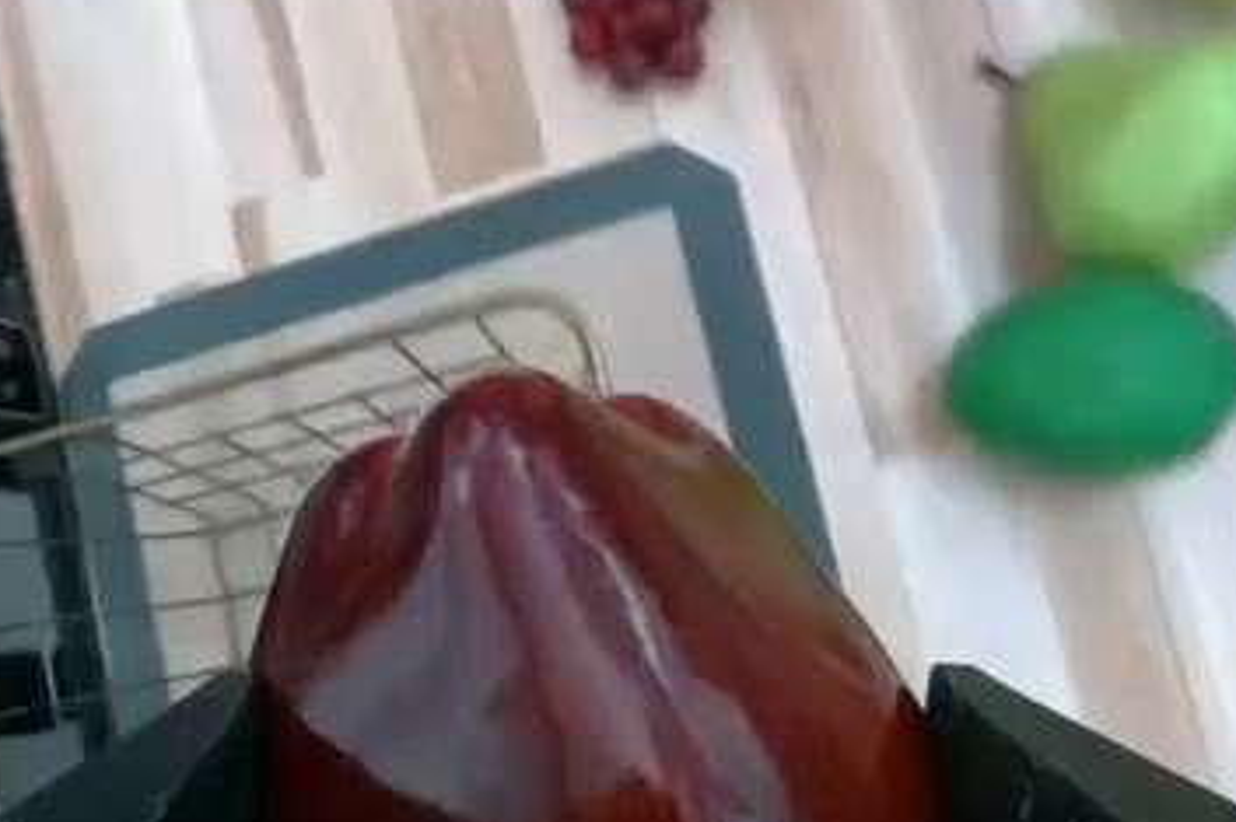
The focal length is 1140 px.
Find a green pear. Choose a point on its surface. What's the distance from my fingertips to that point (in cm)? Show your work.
Where the fingertips would meet: pixel (564, 724), depth ≈ 10.9 cm
Green pear: pixel (1167, 127), depth ≈ 33.3 cm
Forward = object depth − fingertip depth = 33.3 − 10.9 = 22.4 cm
Right of the fingertips ≈ 20.1 cm
Down from the fingertips ≈ -13.9 cm
Total distance = √(forward² + right² + down²) = √(22.4² + 20.1² + (-13.9)²) = 33.2 cm
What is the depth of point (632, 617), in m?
0.086
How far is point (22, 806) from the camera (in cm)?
7.6
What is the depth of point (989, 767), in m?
0.086
